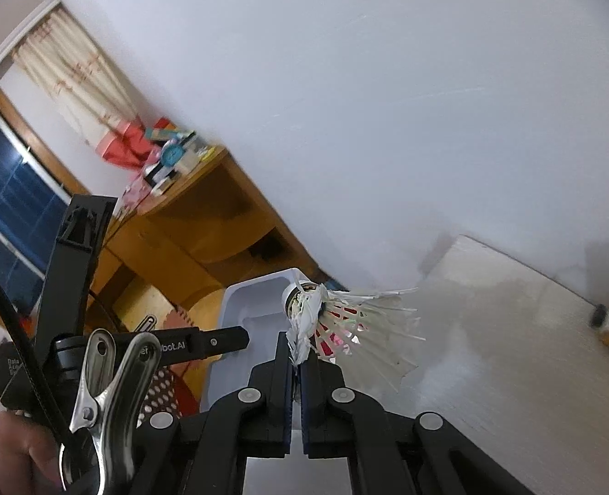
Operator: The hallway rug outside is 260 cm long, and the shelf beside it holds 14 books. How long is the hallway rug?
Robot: 260 cm
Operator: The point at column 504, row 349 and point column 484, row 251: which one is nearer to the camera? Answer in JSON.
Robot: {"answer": "point at column 504, row 349"}
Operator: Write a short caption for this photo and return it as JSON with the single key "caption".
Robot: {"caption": "A worn shuttlecock at the tips of a black gripper in a room with a wooden desk"}
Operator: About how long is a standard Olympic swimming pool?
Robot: A standard Olympic swimming pool is 50 metres long.
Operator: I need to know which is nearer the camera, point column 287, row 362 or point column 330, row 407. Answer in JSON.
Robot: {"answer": "point column 330, row 407"}
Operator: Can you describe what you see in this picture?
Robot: A black gripper is at a worn white shuttlecock near a pale grey tray and a light surface, with a cluttered wooden desk, a curtain and a plain wall behind.
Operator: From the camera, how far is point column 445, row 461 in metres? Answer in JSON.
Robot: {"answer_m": 0.048}
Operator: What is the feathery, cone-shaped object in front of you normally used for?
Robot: It is hit back and forth over a net with rackets in badminton.
